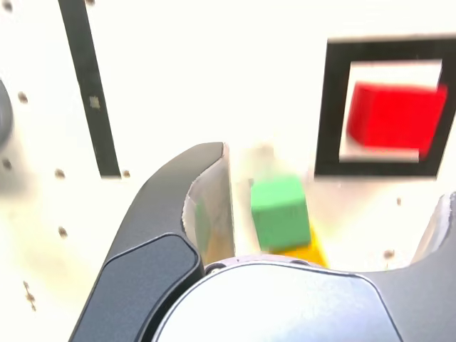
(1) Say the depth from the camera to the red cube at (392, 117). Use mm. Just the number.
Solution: 172
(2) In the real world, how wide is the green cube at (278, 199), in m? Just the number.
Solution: 0.040
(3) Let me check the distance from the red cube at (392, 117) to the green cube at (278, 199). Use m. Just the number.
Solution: 0.090
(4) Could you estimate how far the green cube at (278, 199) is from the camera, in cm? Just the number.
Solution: 20.2
